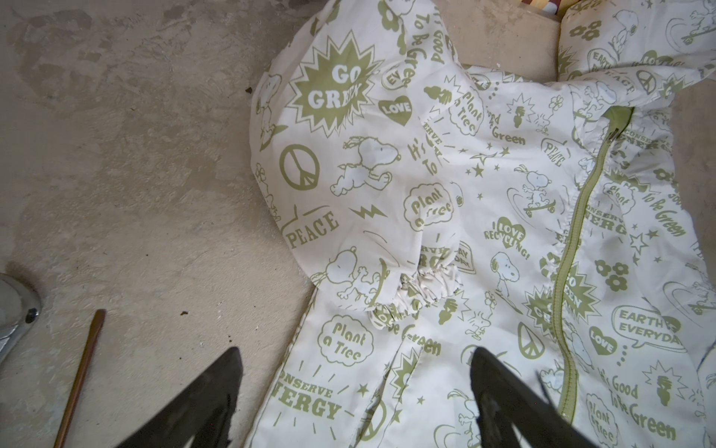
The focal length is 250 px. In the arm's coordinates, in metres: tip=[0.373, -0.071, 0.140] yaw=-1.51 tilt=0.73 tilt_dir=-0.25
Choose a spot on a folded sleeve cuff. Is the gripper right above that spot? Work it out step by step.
Folded sleeve cuff: at (418, 289)
Spot straight below the gripper: (319, 319)
Offset right in the picture ≈ 0.076 m
Offset up in the picture ≈ 0.022 m
Picture right, in the arm's axes = (cos(yaw), sin(yaw)) = (cos(-1.51), sin(-1.51)) = (0.061, -0.998)
Picture up, in the arm's axes = (-sin(yaw), cos(yaw)) = (0.998, 0.061)
Move = offset right × picture right + offset up × picture up = 0.076 × (0.061, -0.998) + 0.022 × (0.998, 0.061) = (0.027, -0.075) m
Target = tip + move = (0.373, -0.071) + (0.027, -0.075) = (0.400, -0.146) m
Distance to move = √(0.027² + (-0.075)²) = 0.080 m
Lined up (within 0.02 m)? 0.080 ≥ 0.02, so no
